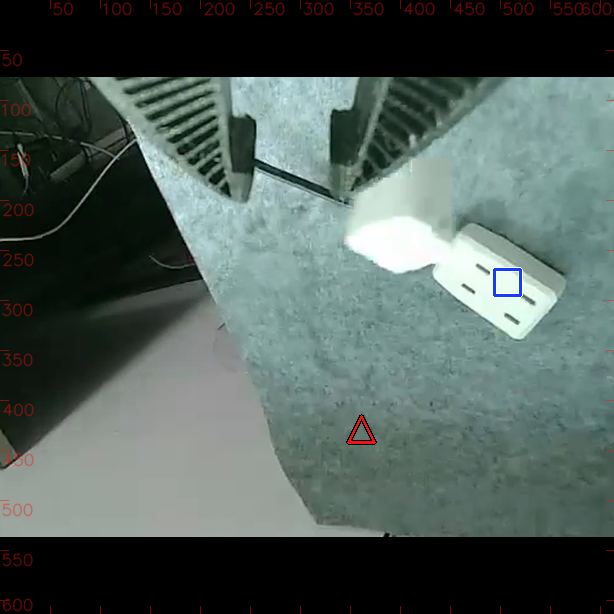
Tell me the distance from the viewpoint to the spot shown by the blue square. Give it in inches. Close to 9.3 inches.
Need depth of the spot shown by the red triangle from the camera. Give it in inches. I'd estimate 13.6 inches.
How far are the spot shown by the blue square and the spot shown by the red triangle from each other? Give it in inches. approx 5.9 inches
